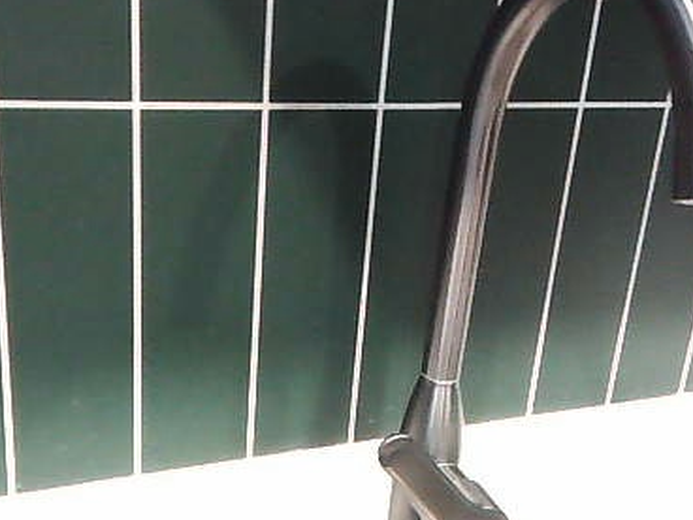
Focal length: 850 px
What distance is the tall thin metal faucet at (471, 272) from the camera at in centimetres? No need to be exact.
50
